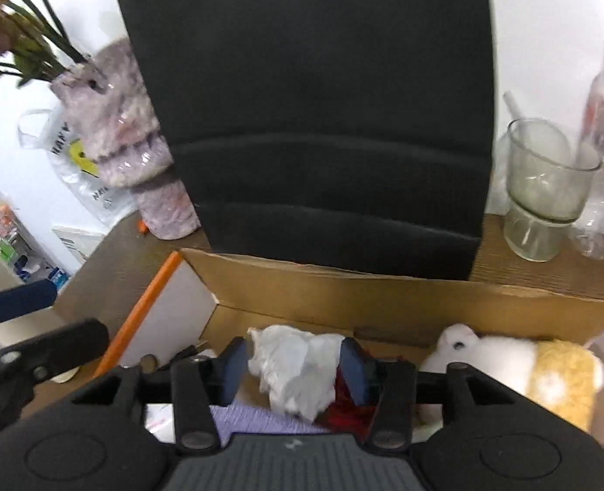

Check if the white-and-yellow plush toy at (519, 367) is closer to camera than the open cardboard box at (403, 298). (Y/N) Y
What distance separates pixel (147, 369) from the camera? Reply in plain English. 20.4 centimetres or so.
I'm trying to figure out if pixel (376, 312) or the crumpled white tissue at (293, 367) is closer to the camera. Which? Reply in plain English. Pretty sure it's the crumpled white tissue at (293, 367).
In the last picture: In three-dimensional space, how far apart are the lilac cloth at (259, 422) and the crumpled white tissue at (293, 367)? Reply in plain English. Roughly 3.8 centimetres.
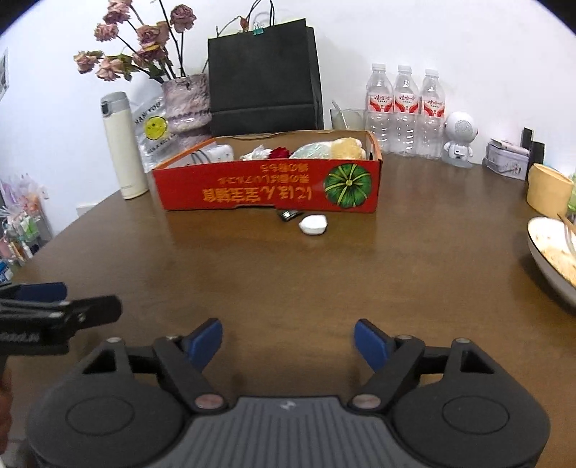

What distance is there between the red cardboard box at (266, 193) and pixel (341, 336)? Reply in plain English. Roughly 22.1 centimetres in a straight line.
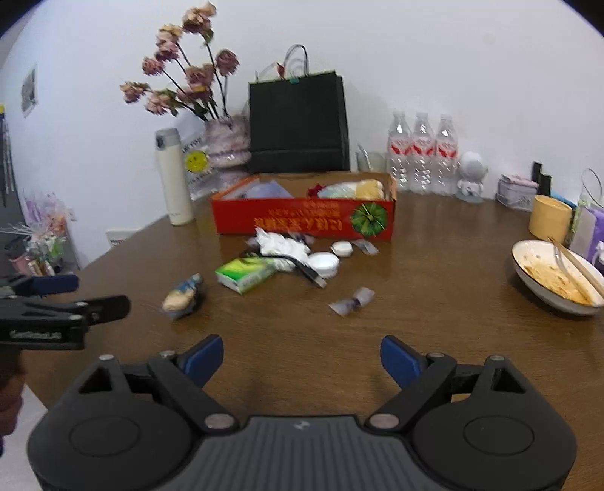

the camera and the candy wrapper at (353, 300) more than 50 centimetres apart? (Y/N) N
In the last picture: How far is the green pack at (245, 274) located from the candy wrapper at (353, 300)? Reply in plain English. I'd say 13.7 centimetres.
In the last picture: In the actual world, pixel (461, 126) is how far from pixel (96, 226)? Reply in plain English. About 170.3 centimetres.
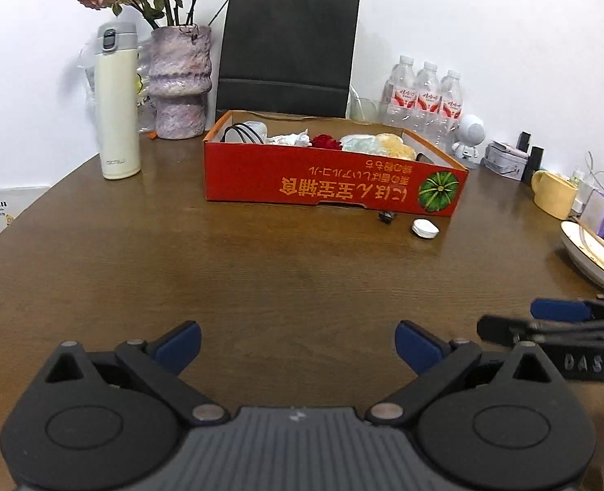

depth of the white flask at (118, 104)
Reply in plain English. The depth is 32.6 centimetres.
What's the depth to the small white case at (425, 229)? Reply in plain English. The depth is 32.1 centimetres.
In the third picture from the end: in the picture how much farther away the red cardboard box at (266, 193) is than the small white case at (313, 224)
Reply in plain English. by 5.0 centimetres
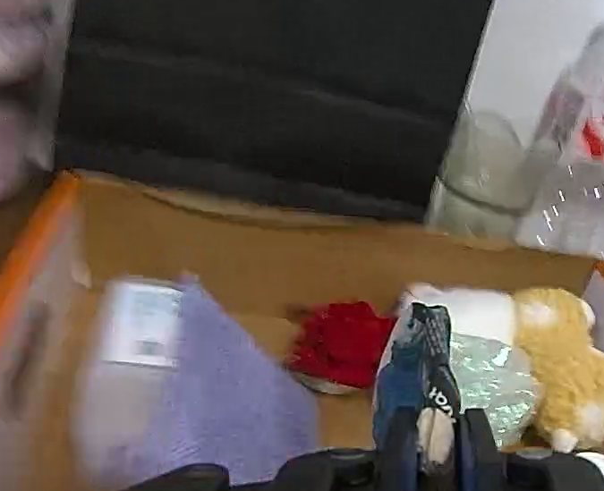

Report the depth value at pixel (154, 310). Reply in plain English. The depth is 27.5 centimetres.
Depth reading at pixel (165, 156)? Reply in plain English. Somewhere near 41.8 centimetres.
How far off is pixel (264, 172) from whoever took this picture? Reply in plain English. It's roughly 42.3 centimetres from the lens.
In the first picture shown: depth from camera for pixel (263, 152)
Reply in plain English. I'd say 23.0 centimetres.
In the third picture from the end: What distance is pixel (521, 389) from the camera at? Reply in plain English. 6.1 centimetres, roughly.
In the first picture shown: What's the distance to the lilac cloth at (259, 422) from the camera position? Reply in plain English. Close to 16.0 centimetres.
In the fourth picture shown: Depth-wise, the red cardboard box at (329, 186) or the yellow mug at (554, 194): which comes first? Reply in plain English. Going with the red cardboard box.
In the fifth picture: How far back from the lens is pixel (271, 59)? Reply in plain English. Looks like 39.1 centimetres.
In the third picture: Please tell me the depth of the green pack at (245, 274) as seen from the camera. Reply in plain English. Looks like 34.6 centimetres.
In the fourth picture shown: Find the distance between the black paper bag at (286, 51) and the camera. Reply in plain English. The camera is 49.0 centimetres from the black paper bag at (286, 51).
